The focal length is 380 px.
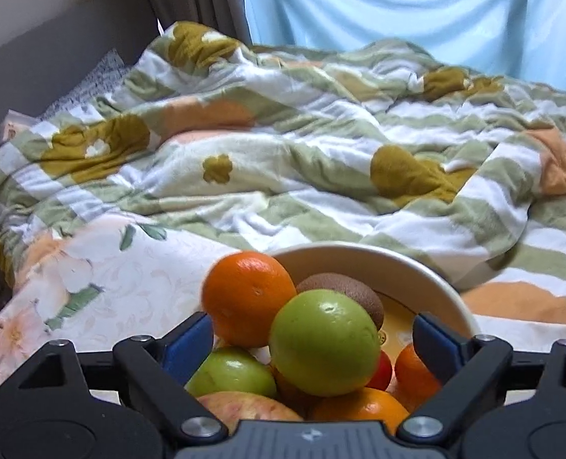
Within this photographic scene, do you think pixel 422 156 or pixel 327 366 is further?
pixel 422 156

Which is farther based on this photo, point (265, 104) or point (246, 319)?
point (265, 104)

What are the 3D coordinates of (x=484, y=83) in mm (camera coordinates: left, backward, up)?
(-538, -859, 400)

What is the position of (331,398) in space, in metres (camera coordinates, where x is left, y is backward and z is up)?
(-0.022, -0.168, -0.082)

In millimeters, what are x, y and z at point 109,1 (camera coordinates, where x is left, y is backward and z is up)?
(705, -1181, 897)

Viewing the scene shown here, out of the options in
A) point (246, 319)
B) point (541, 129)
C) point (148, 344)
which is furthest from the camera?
point (541, 129)

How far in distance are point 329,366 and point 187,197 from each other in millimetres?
585

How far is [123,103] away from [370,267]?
38.00 inches

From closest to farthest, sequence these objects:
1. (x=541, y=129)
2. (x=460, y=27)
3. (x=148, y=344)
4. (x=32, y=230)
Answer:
1. (x=148, y=344)
2. (x=541, y=129)
3. (x=32, y=230)
4. (x=460, y=27)

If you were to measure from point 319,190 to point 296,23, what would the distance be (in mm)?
1018

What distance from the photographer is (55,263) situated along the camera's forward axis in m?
0.354

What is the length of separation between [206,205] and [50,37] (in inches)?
38.96

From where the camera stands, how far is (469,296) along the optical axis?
0.417 metres

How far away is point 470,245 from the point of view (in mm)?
433

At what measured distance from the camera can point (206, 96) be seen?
0.827 metres

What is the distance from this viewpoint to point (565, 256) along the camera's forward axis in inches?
17.69

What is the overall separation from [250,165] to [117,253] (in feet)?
1.245

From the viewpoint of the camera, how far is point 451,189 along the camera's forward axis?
1.786 feet

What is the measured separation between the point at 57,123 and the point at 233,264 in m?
0.961

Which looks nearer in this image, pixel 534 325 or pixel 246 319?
pixel 246 319

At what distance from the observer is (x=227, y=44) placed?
917 millimetres

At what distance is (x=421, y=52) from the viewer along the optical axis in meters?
1.020

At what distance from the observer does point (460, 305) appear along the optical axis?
20.5cm
